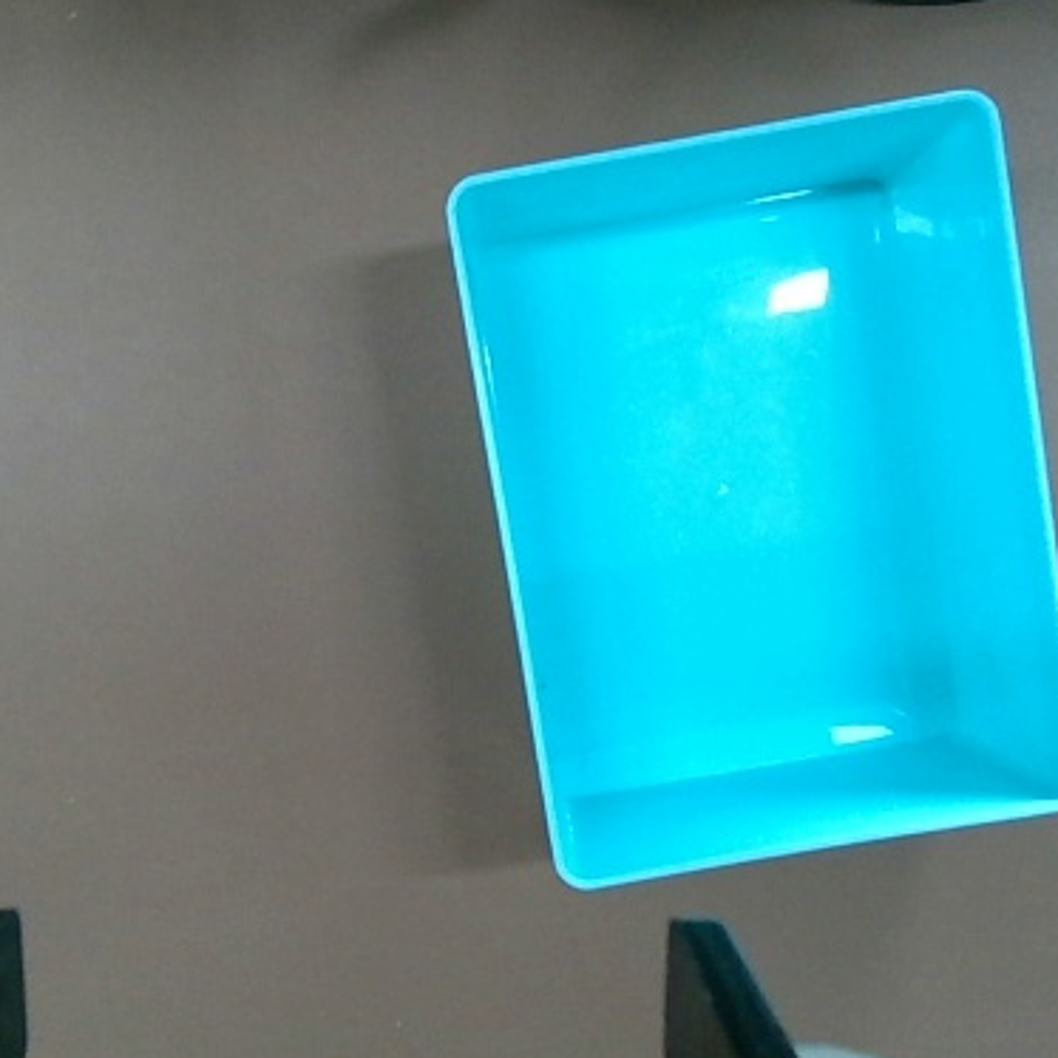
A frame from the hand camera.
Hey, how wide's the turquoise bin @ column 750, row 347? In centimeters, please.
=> 25.6 cm
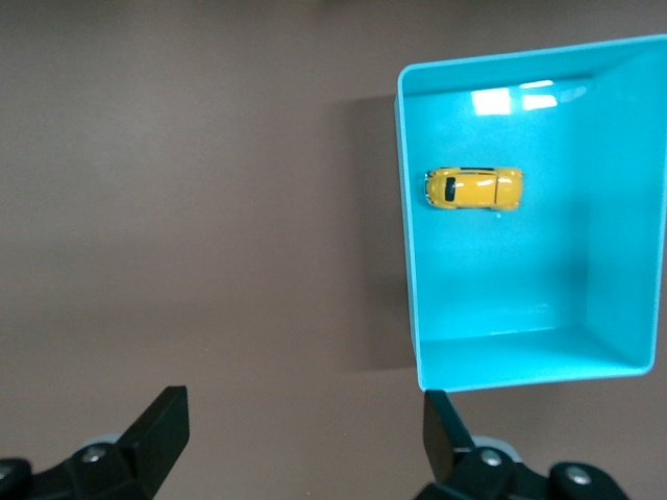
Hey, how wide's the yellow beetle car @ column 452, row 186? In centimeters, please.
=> 4.3 cm
